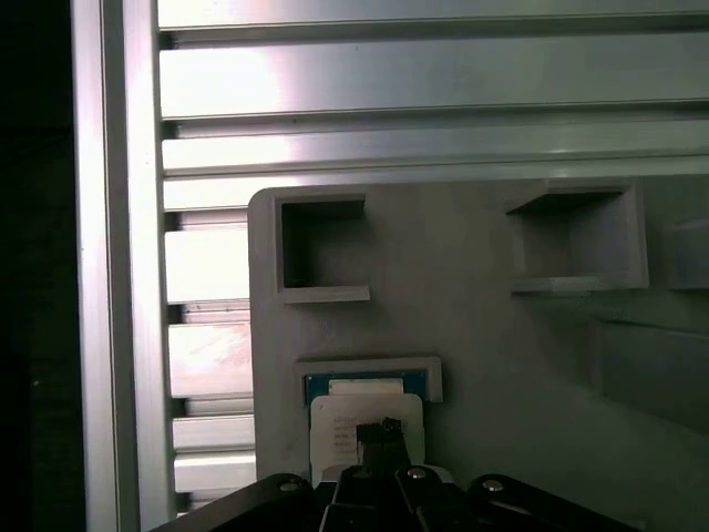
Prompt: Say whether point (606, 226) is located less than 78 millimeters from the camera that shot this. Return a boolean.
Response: false

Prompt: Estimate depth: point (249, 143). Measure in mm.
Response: 191 millimeters

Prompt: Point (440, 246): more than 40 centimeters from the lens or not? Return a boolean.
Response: false

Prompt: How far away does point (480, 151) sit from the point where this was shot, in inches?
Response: 7.6 inches

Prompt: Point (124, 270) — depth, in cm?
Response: 18.9 centimeters

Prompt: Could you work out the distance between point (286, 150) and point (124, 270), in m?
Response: 0.087 meters

